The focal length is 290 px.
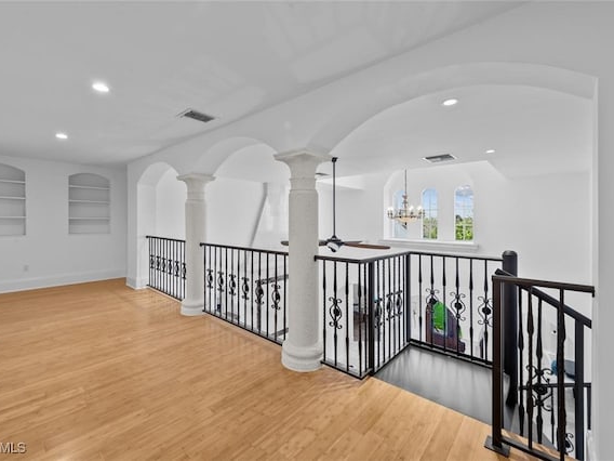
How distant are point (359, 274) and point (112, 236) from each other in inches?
264

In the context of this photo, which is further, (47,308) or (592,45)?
(47,308)

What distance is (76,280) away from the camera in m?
6.19

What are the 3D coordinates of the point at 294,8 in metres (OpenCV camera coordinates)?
(-0.07, -1.26, 1.65)

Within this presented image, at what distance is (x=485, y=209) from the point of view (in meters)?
7.55

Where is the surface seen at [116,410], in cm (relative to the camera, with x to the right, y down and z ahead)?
(-139, 131, 207)

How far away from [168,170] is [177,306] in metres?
2.81

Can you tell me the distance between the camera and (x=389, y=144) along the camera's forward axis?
4.21m

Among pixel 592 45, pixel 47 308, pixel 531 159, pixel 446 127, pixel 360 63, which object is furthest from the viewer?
pixel 531 159

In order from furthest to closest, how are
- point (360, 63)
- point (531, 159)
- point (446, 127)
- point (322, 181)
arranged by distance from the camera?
1. point (322, 181)
2. point (531, 159)
3. point (446, 127)
4. point (360, 63)

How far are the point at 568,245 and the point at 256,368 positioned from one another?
7.06 m

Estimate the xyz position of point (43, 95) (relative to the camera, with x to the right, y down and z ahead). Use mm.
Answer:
(-2564, -1309, 2750)

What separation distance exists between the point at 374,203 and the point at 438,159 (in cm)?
462

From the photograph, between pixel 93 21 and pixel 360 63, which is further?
pixel 360 63

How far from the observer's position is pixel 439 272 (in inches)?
321

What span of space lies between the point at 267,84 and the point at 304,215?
1217 mm

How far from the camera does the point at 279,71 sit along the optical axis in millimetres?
2322

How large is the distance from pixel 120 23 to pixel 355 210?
29.6 ft

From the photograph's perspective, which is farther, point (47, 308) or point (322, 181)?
point (322, 181)

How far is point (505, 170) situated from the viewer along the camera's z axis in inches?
247

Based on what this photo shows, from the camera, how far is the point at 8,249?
5.35 metres

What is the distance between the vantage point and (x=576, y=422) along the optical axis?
82.3 inches

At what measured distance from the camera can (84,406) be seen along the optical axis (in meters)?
2.11
